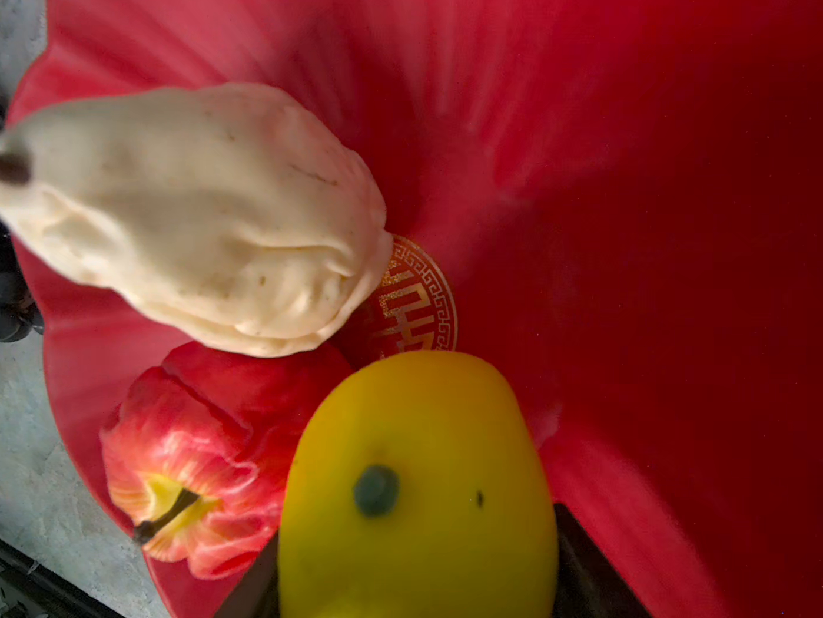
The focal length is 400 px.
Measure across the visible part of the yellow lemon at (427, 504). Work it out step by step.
Actual size ≈ 4.9 cm
Endpoints: (284, 504), (551, 504)
Apparent size = 551 - 284 = 267 px
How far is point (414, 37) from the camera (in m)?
0.111
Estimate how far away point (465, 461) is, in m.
0.068
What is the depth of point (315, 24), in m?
0.118
